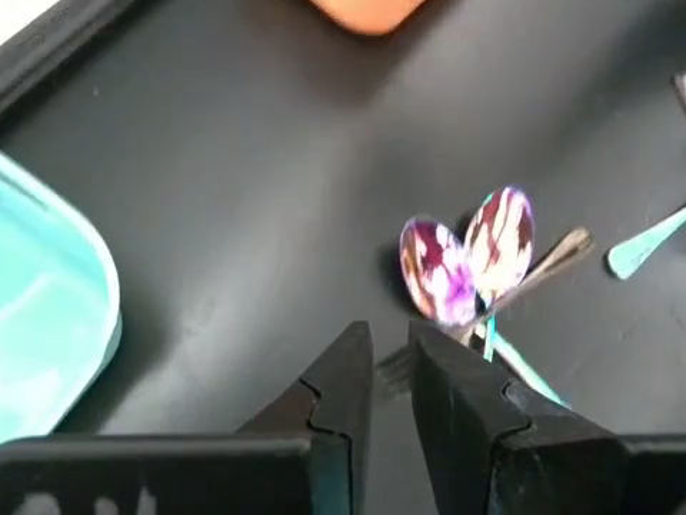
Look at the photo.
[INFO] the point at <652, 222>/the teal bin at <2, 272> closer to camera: teal bin at <2, 272>
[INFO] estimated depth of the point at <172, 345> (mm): 232
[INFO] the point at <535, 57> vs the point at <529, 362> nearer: point at <529, 362>
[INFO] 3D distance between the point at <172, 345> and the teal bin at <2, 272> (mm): 86
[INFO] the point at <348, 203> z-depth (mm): 275
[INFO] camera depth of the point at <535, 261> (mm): 293
